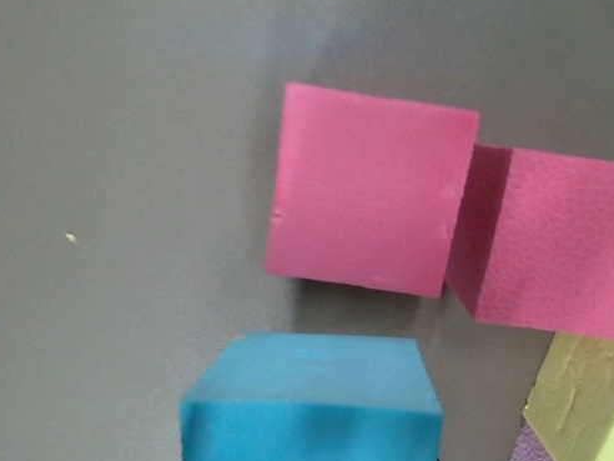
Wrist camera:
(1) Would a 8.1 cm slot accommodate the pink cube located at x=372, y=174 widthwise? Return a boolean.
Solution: true
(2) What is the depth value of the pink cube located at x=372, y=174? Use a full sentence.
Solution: From the viewpoint of this photo, the pink cube located at x=372, y=174 is 14.3 cm away.
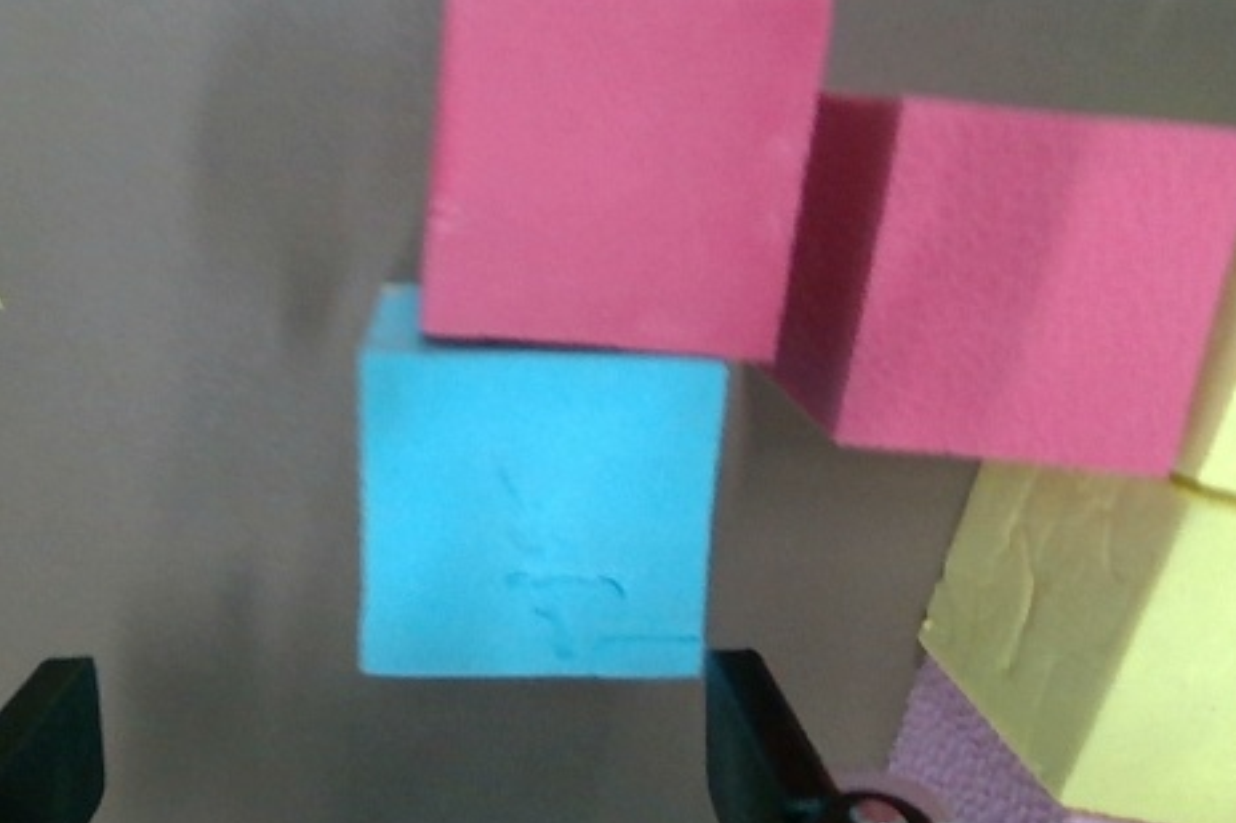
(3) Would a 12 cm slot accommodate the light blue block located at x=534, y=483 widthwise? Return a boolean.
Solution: true
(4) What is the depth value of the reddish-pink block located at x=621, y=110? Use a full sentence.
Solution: From the viewpoint of this photo, the reddish-pink block located at x=621, y=110 is 15.3 cm away.
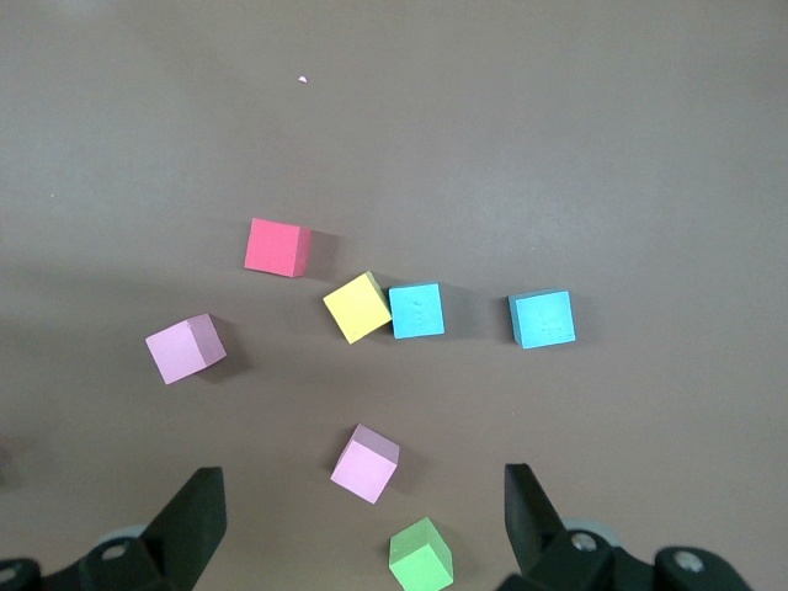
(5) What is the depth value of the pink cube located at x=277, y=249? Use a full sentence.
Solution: From the viewpoint of this photo, the pink cube located at x=277, y=249 is 55.9 cm away.
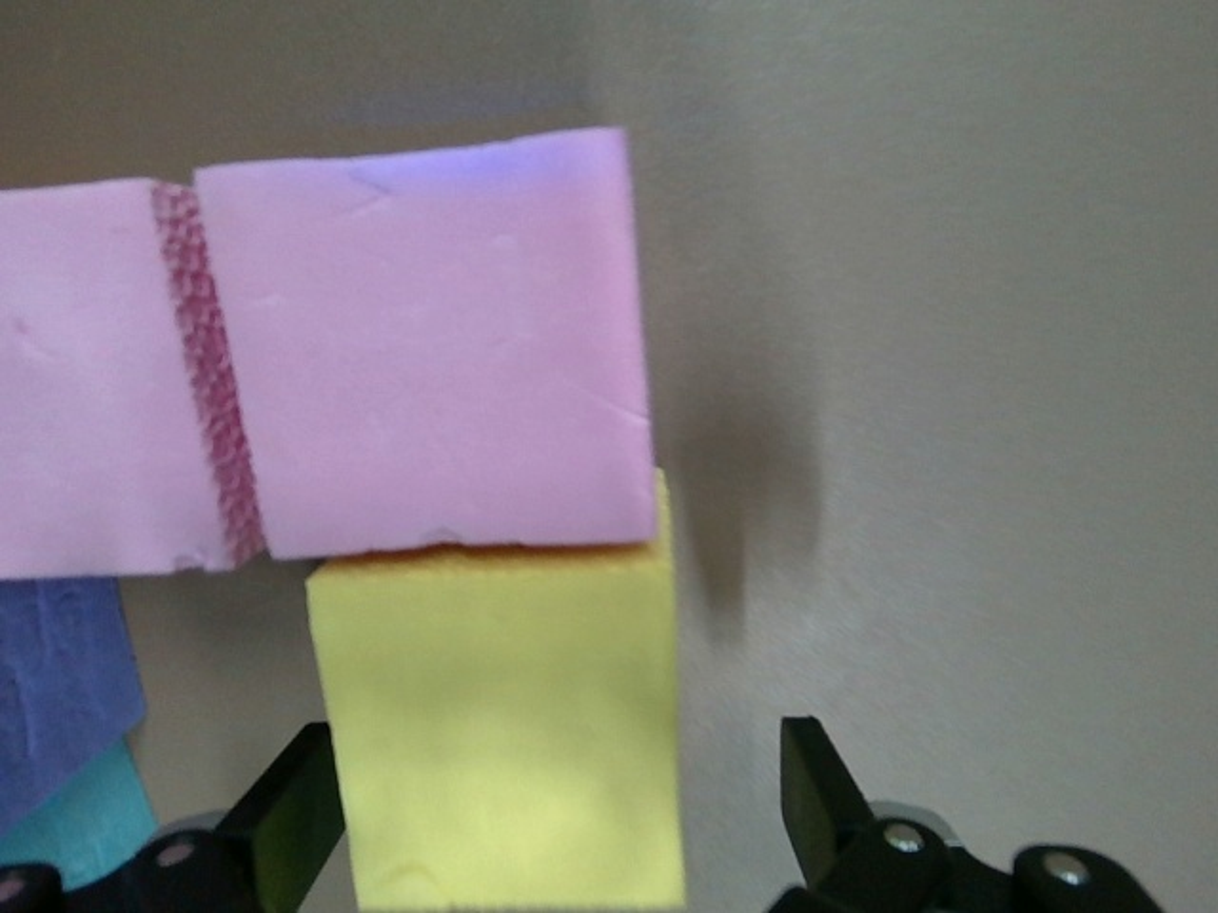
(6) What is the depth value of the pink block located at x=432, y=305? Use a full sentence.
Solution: From the viewpoint of this photo, the pink block located at x=432, y=305 is 10.4 cm away.
